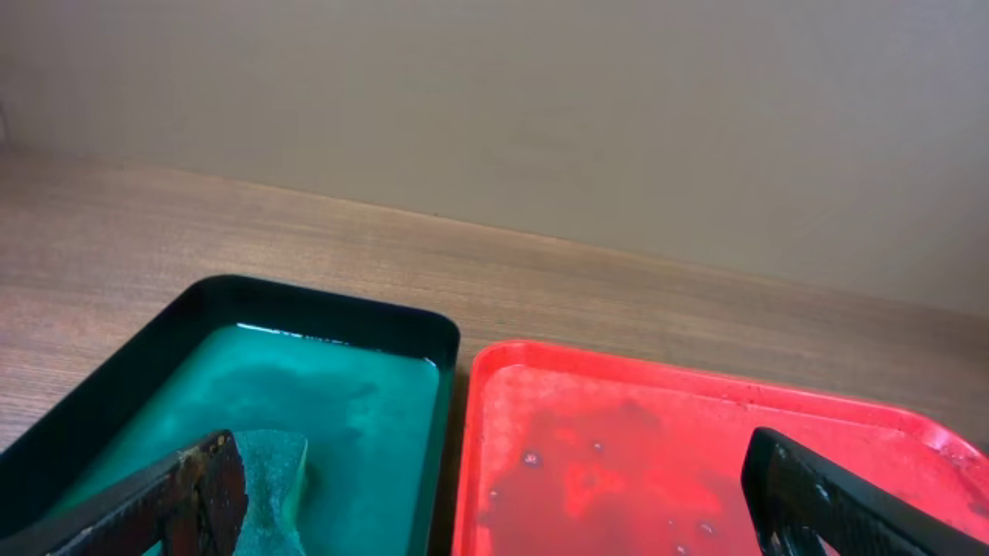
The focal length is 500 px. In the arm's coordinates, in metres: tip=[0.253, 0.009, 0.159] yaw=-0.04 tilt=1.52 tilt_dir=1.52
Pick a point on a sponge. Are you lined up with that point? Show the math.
Sponge: pixel (275, 465)
Spot straight below the gripper: below the image
Gap right in the image ≈ -0.085 m
Gap up in the image ≈ 0.113 m
Image right, in the arm's axes = (cos(yaw), sin(yaw)) = (cos(-0.04), sin(-0.04)) = (0.999, -0.040)
Image up, in the arm's axes = (-sin(yaw), cos(yaw)) = (0.040, 0.999)
Move = gap right * image right + gap up * image up = -0.085 * (0.999, -0.040) + 0.113 * (0.040, 0.999) = (-0.080, 0.116) m
Target = tip + move = (0.253, 0.009) + (-0.080, 0.116) = (0.173, 0.125) m
Length of the move = sqrt((-0.080)^2 + 0.116^2) = 0.141 m
Lined up (within 0.02 m)? 0.141 >= 0.02, so no
